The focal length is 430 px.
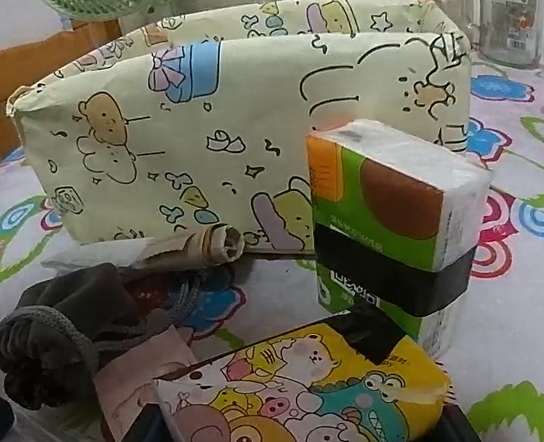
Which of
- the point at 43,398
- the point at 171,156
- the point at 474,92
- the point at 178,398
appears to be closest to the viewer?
the point at 178,398

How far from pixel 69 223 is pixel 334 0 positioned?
210 mm

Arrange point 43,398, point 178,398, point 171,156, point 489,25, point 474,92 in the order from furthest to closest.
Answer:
point 489,25 → point 474,92 → point 171,156 → point 43,398 → point 178,398

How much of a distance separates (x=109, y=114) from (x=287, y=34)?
157 mm

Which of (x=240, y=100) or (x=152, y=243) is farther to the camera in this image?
(x=152, y=243)

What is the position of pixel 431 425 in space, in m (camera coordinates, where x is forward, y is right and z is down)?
(0.096, 0.042, 0.052)

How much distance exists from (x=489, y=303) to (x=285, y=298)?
0.277 ft

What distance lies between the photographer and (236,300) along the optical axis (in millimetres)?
178

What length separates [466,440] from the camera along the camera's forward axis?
84 mm

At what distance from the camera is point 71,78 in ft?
0.51

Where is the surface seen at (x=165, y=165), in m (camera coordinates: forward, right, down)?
(0.170, -0.043, -0.024)

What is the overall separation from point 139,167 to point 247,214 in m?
0.05

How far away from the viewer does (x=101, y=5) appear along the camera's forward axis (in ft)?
1.42

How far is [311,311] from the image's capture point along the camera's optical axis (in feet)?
0.54

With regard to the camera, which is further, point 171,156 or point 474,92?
point 474,92

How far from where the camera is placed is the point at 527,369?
0.408 feet

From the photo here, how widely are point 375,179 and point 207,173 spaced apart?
0.08 m

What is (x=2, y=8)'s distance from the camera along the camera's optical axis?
0.65 m

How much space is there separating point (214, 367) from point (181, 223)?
0.09 metres

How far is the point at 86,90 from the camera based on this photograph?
0.15m

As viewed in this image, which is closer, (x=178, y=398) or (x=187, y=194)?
(x=178, y=398)

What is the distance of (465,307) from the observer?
154 millimetres

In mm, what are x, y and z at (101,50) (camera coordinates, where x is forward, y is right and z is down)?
(234, -105, -109)
